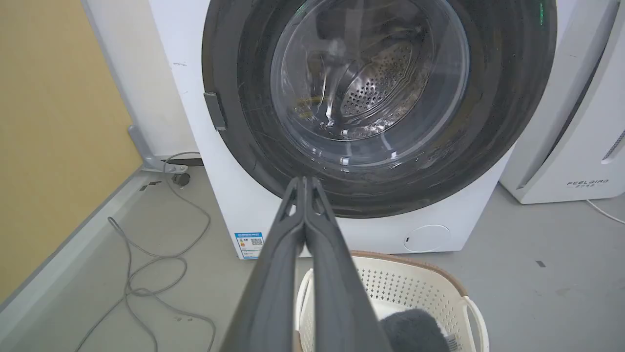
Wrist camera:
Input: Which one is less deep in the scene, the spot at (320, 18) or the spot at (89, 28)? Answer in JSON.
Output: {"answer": "spot at (320, 18)"}
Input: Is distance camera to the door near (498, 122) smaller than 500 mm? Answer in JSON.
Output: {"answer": true}
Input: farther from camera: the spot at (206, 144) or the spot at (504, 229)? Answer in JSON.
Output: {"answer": "spot at (504, 229)"}
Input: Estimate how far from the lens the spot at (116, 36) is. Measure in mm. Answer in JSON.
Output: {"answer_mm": 804}
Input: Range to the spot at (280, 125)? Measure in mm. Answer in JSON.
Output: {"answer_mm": 433}
